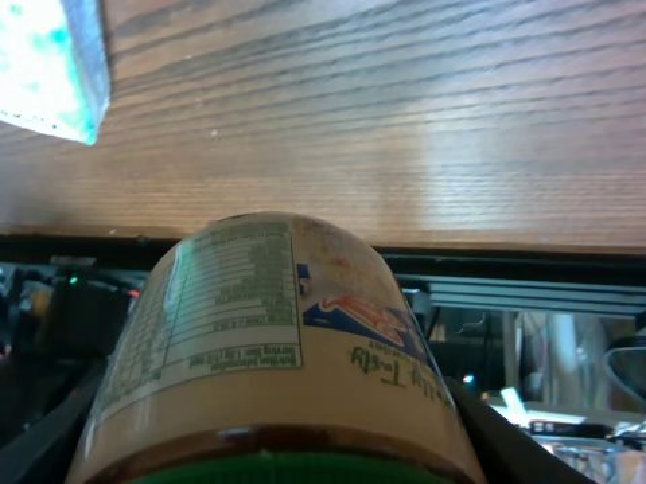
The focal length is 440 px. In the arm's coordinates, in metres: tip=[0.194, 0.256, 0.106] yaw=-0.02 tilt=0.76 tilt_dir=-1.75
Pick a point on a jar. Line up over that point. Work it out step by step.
Jar: pixel (273, 381)
Where the gripper would land: (343, 29)
Offset right in the picture ≈ -0.002 m
Offset up in the picture ≈ 0.036 m, ignoring height (the point only appears below the landing spot because of the viewpoint)
Picture right, in the arm's axes = (cos(yaw), sin(yaw)) = (cos(-0.02), sin(-0.02)) = (1.000, -0.020)
Picture up, in the arm's axes = (-sin(yaw), cos(yaw)) = (0.020, 1.000)
Move = offset right · picture right + offset up · picture up = -0.002 · (1.000, -0.020) + 0.036 · (0.020, 1.000) = (-0.001, 0.036) m
New position = tip + move = (0.194, 0.256) + (-0.001, 0.036) = (0.193, 0.292) m
Distance to move = √((-0.001)² + 0.036²) = 0.036 m
Lined up to begin with (within 0.02 m)? 0.036 ≥ 0.02, so no
